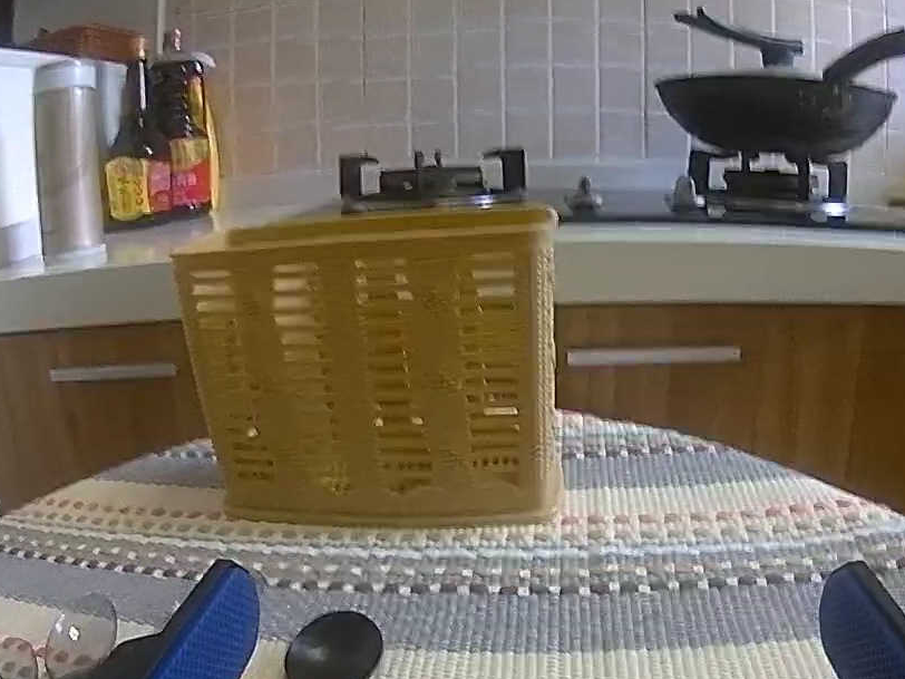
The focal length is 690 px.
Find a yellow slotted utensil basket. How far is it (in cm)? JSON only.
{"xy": [380, 374], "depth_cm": 30.1}
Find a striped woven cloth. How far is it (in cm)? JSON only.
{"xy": [714, 641], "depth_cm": 24.7}
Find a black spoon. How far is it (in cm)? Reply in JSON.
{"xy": [330, 652], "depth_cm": 22.7}
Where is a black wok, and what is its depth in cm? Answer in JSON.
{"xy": [776, 106], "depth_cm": 67.4}
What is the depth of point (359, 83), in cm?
97.6
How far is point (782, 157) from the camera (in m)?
0.774
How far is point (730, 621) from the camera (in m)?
0.256
